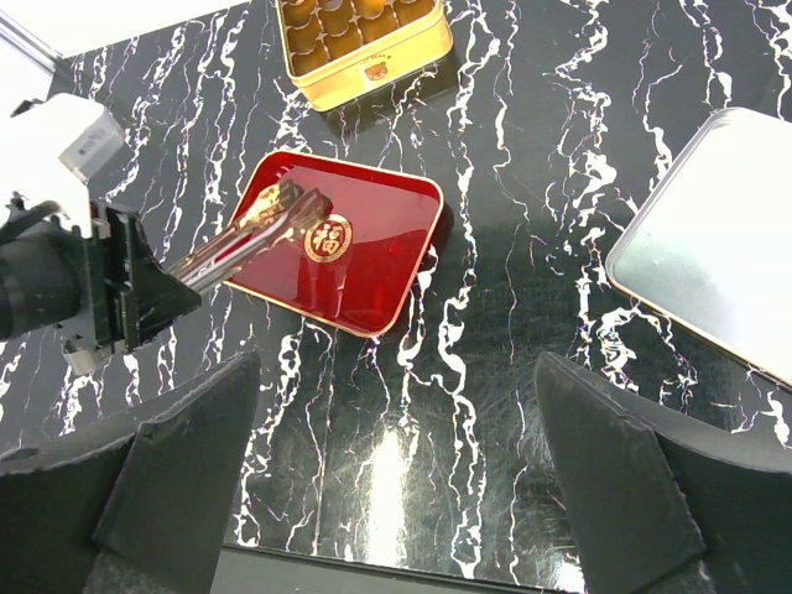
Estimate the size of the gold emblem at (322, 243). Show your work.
True size ≈ 5.6 cm
Opposite edges: (307, 254), (350, 225)
Apparent size = √((350 − 307)² + (254 − 225)²) = 52 px
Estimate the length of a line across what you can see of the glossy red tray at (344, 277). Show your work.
True size ≈ 16.8 cm
Opposite edges: (298, 312), (356, 165)
Apparent size = √((356 − 298)² + (312 − 165)²) = 158 px
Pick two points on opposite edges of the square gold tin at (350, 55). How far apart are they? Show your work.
True size ≈ 18.3 cm
Opposite edges: (284, 55), (444, 55)
Apparent size = 444 − 284 = 160 px
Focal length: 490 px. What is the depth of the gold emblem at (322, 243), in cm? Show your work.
Depth = focal length × true size / apparent size = 490 × 5.6 / 52 = 52.8 cm
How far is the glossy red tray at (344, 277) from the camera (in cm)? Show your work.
Depth = focal length × true size / apparent size = 490 × 16.8 / 158 = 52.1 cm
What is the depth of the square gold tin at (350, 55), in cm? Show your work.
Depth = focal length × true size / apparent size = 490 × 18.3 / 160 = 56.0 cm
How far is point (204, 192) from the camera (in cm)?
60.9
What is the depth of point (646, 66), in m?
0.455
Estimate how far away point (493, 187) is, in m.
0.473
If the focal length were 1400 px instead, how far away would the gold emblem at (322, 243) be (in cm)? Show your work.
Depth = focal length × true size / apparent size = 1400 × 5.6 / 52 = 150.8 cm
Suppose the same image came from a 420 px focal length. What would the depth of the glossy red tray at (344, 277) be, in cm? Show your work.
Depth = focal length × true size / apparent size = 420 × 16.8 / 158 = 44.7 cm
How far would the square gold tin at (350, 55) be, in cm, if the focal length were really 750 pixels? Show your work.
Depth = focal length × true size / apparent size = 750 × 18.3 / 160 = 85.8 cm
